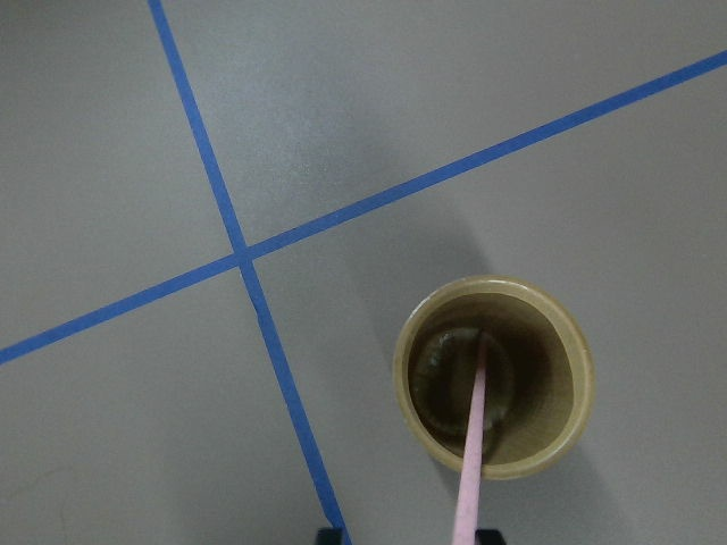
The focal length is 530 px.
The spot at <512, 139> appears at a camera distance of 0.368 m.
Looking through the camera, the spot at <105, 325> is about 0.368 m away.
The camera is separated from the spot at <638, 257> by 0.343 m.
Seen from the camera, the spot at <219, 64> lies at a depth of 0.406 m.
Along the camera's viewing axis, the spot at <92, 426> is 0.352 m out.
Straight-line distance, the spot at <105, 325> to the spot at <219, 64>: 0.213 m.
